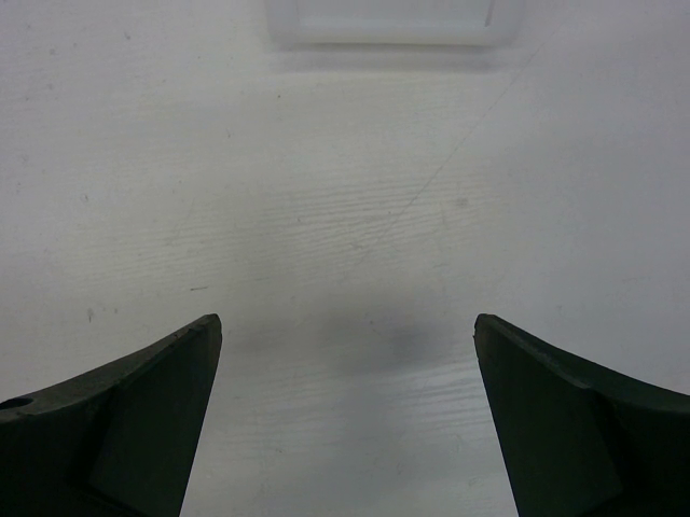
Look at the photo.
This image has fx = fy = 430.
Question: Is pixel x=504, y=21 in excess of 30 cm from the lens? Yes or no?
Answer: no

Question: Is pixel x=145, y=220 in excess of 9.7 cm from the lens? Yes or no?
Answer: yes

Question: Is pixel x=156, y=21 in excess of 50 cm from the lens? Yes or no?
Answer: no

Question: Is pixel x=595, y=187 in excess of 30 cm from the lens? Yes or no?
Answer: no

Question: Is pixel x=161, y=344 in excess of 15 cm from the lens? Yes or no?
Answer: no

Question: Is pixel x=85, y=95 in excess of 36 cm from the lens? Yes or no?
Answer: no

